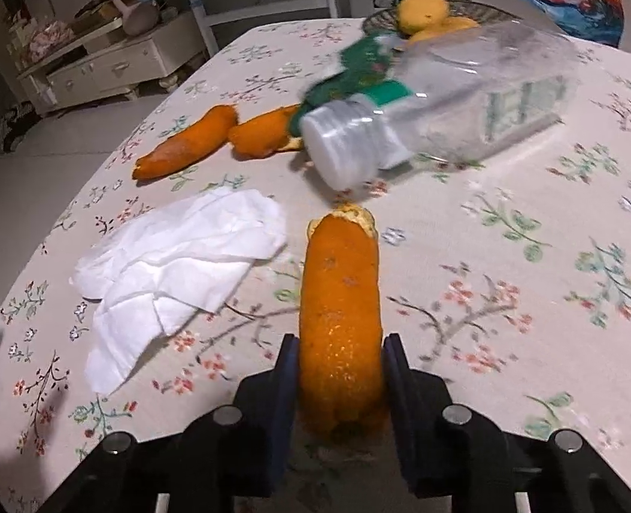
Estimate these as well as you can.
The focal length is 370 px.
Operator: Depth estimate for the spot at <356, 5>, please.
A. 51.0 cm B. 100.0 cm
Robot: B.
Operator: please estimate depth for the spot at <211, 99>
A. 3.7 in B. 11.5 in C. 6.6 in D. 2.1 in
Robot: B.
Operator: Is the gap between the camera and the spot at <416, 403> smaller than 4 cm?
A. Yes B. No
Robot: B.
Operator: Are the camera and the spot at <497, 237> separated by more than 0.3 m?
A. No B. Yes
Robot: A.
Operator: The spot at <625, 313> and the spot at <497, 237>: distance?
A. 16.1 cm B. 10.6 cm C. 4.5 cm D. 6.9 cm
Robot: D.
